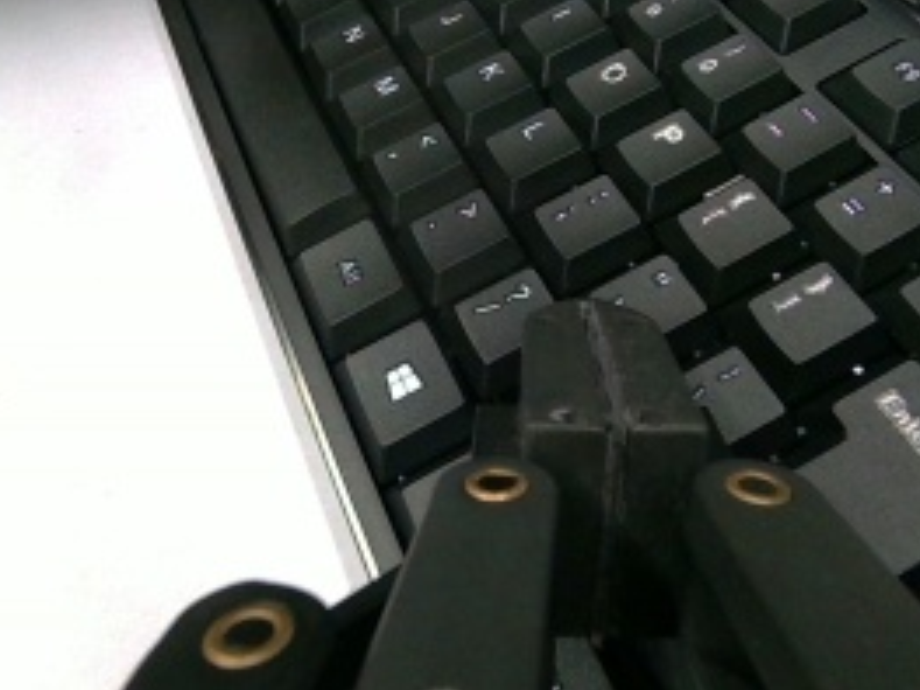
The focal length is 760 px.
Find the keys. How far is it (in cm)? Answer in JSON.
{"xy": [641, 148], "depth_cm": 13.1}
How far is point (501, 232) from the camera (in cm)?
12.7
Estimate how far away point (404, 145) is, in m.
0.14
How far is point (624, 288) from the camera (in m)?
0.12
